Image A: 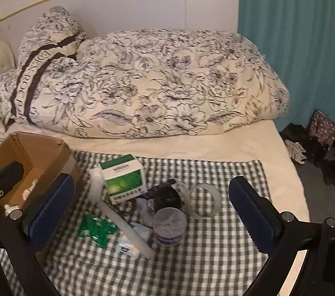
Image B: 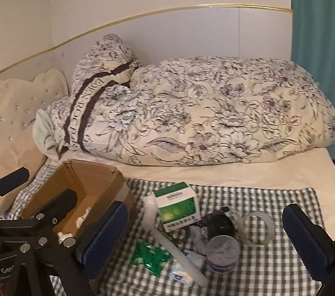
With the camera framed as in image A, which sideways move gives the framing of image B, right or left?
left
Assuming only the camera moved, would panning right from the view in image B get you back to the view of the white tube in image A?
yes
